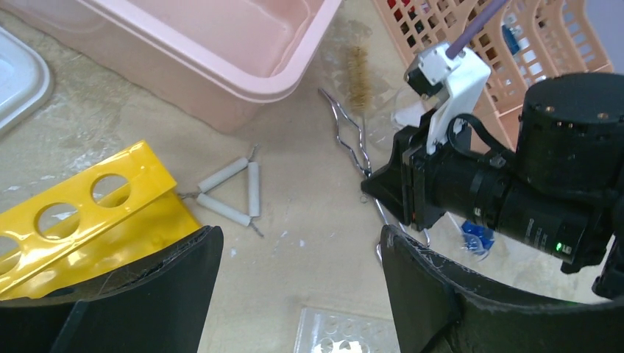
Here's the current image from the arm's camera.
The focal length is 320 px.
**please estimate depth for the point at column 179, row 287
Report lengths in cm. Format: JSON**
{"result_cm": 10.1}

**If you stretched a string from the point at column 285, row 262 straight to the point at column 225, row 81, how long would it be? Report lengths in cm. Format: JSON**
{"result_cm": 19.7}

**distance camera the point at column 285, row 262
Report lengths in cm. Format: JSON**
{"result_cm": 32.3}

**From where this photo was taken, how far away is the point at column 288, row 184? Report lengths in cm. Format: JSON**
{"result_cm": 34.3}

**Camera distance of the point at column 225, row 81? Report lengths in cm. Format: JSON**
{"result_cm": 19.0}

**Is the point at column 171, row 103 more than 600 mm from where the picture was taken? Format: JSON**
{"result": false}

